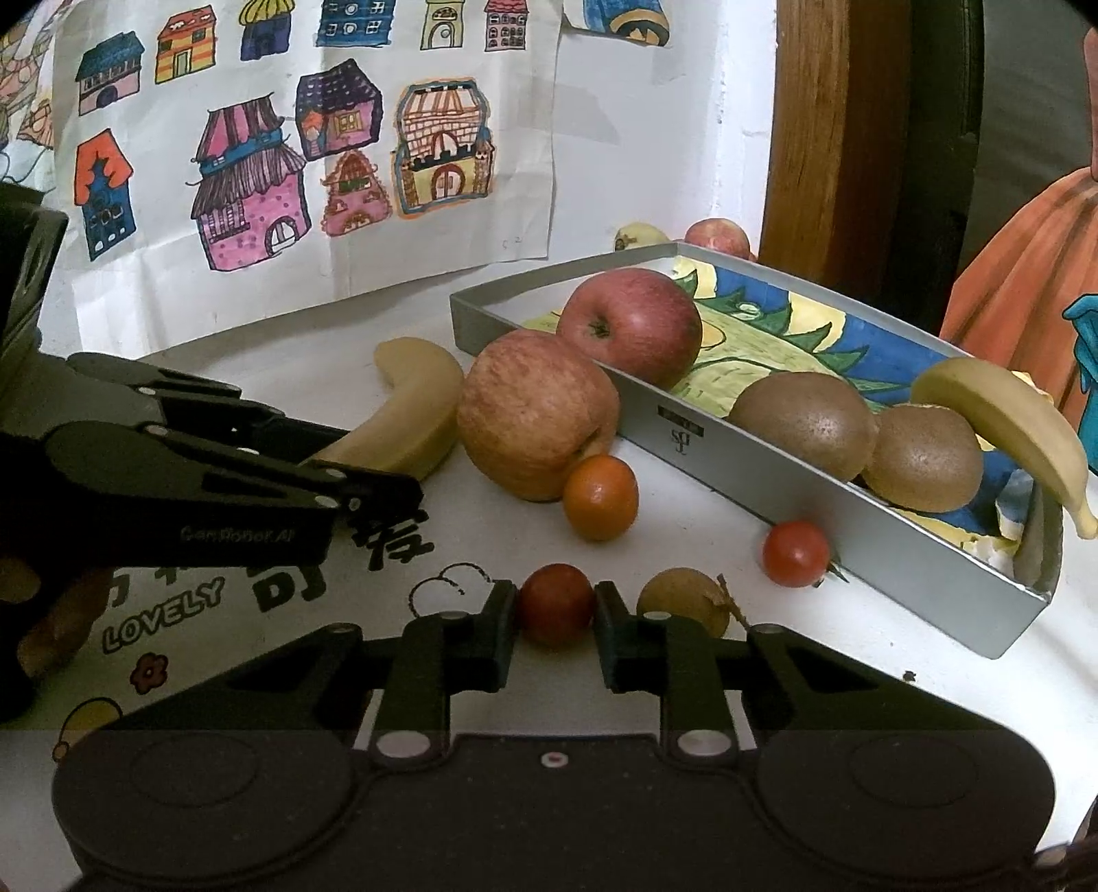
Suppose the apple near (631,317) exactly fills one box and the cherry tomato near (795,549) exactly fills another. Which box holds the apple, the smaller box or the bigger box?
the bigger box
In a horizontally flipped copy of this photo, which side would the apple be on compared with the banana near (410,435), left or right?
left
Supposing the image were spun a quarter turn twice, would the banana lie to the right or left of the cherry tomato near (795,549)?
right
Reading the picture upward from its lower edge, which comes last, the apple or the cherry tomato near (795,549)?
the apple
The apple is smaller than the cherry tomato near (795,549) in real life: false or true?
false
